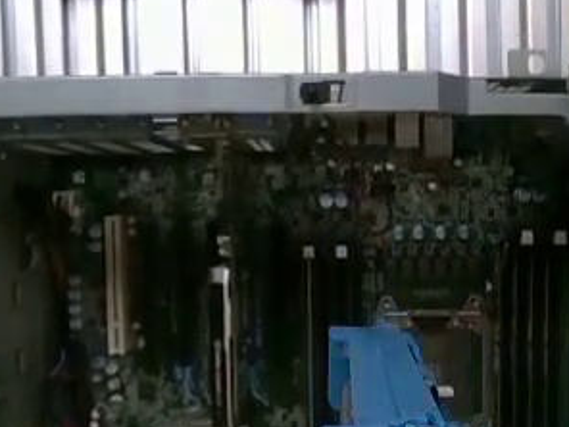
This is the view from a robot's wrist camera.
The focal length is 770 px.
Seen from the camera, point (494,227) lies at a depth of 0.48 m.
When point (14,187) and point (35,33) are compared by camera distance, the farther is point (35,33).
Point (93,260) is at a depth of 0.48 m.
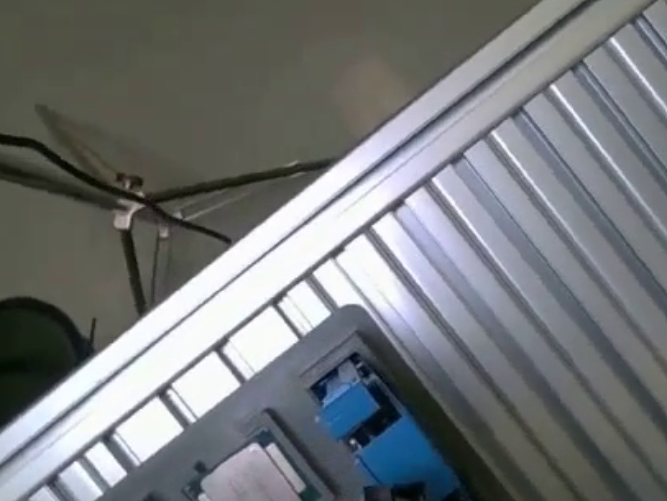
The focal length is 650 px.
Seen from the camera, point (163,316) lies at a depth of 0.35 m.
When point (255,217) and point (662,107) are compared by camera distance, the farther is point (255,217).
Point (207,125) is at a depth of 1.18 m.
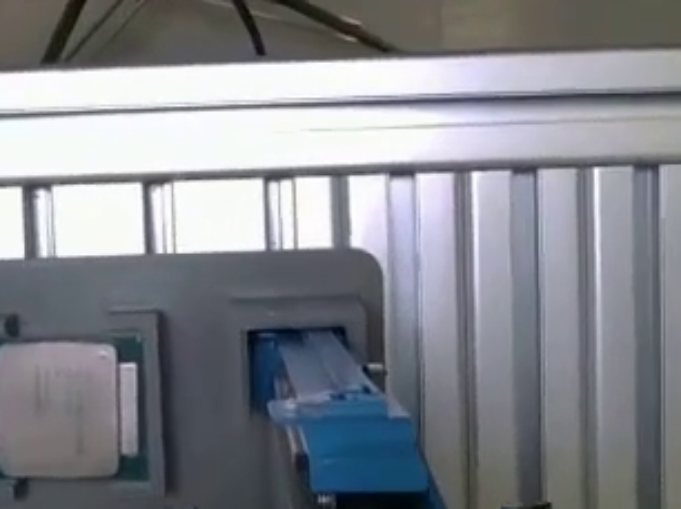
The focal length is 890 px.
Seen from the camera, point (319,461) lies at a depth of 0.14 m.
When point (410,298) and point (145,34) are compared by camera distance, the farther is point (145,34).
Point (50,203) is at a depth of 0.29 m.
